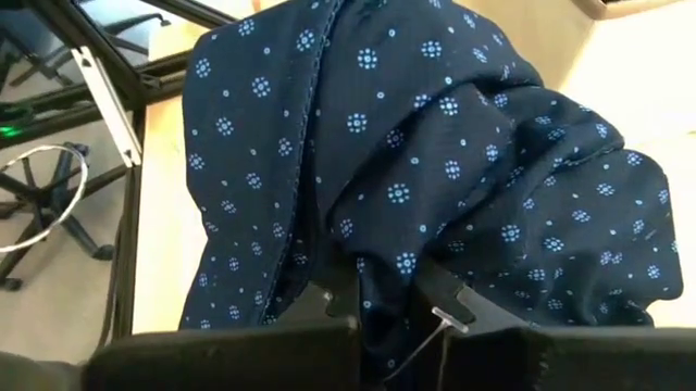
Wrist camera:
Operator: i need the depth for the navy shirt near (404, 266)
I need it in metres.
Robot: 0.087
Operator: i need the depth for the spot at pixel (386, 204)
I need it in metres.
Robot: 0.099
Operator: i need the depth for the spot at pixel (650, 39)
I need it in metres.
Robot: 0.229
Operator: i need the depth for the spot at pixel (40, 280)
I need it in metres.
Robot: 1.351
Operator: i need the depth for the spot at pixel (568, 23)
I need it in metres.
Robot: 0.231
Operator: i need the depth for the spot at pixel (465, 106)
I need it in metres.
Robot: 0.102
